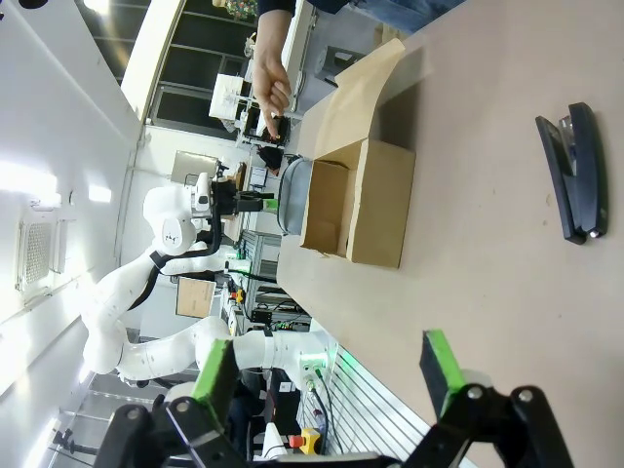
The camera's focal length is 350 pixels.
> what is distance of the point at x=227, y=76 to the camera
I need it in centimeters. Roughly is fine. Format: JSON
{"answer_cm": 454}
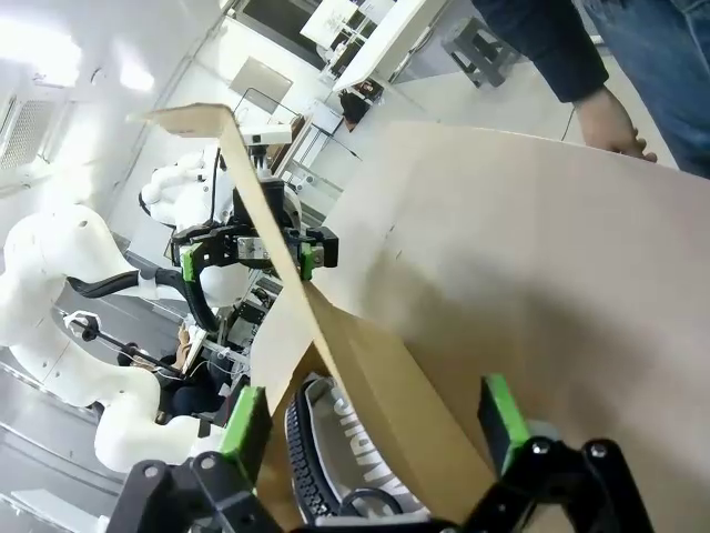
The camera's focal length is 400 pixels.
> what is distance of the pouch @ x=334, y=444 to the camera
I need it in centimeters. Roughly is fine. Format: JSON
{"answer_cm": 28}
